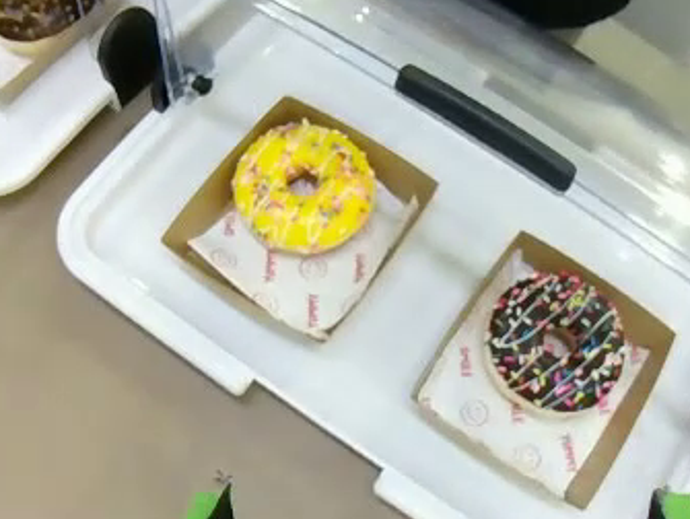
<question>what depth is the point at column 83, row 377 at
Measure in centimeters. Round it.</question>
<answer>47</answer>
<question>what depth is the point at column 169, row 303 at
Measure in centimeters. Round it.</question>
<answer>48</answer>
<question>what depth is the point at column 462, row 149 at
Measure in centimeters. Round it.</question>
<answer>55</answer>
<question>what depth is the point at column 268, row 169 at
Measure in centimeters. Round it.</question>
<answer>49</answer>
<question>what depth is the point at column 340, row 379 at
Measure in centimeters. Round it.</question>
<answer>47</answer>
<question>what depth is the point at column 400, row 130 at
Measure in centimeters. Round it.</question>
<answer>55</answer>
